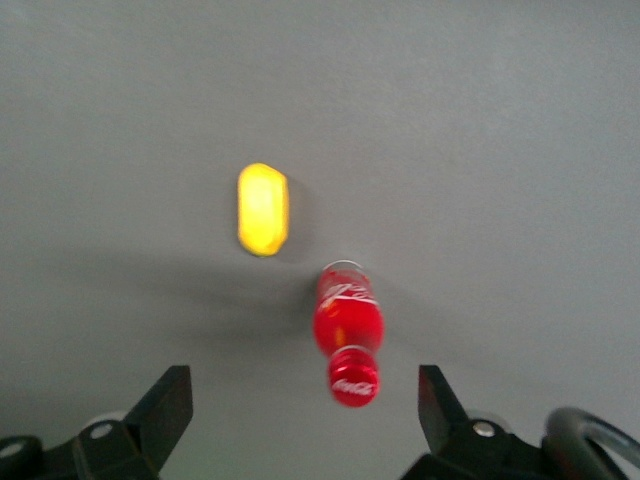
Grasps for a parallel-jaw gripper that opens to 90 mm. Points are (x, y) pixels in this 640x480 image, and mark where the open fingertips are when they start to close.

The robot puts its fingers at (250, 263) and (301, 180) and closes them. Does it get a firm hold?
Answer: No

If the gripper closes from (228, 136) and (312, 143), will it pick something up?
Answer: No

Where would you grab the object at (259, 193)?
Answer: [[232, 208], [298, 208]]

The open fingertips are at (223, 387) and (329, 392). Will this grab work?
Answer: No

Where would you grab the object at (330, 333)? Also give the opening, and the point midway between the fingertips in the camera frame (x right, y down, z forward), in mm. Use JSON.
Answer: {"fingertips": [[316, 361], [383, 345]], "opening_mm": 39, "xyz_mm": [14, 64, 216]}

